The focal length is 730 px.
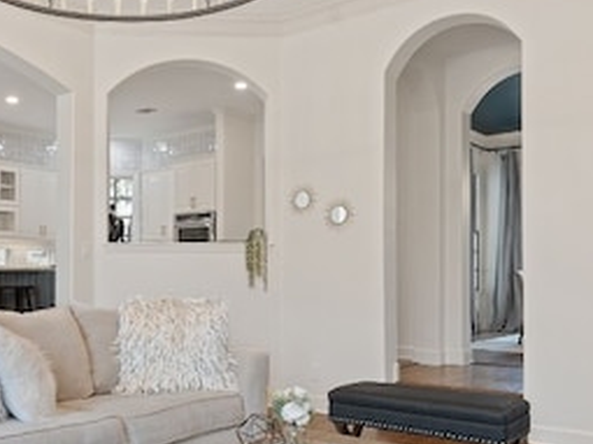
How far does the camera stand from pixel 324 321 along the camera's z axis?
5.63m

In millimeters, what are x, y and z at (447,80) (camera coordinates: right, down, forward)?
(1387, -1313, 7465)

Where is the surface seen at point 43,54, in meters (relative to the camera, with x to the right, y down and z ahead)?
(-1.90, -1.23, 5.36)

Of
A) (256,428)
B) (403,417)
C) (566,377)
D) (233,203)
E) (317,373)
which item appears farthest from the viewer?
(233,203)

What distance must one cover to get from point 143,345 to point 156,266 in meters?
2.19

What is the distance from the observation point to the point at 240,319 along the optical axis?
587 centimetres

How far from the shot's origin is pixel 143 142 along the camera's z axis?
1077cm

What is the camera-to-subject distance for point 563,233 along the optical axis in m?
4.77

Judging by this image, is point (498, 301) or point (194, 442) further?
point (498, 301)

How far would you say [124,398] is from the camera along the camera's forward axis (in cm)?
333

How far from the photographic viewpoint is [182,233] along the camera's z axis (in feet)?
32.5

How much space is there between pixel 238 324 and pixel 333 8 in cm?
252

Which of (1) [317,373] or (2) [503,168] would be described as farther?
(2) [503,168]

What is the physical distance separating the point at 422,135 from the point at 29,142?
5.67m

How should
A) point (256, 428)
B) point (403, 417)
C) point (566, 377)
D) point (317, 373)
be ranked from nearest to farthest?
point (256, 428)
point (403, 417)
point (566, 377)
point (317, 373)

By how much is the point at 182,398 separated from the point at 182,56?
3.32 metres

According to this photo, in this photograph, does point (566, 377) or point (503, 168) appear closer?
point (566, 377)

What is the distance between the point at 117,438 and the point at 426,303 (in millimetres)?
4999

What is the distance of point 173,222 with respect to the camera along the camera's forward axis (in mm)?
10149

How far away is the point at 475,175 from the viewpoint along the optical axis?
10504mm

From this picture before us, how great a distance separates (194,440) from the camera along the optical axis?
3.29 metres

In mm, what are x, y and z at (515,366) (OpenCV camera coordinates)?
(2048, 1410, 7204)

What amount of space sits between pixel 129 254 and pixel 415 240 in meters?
3.13
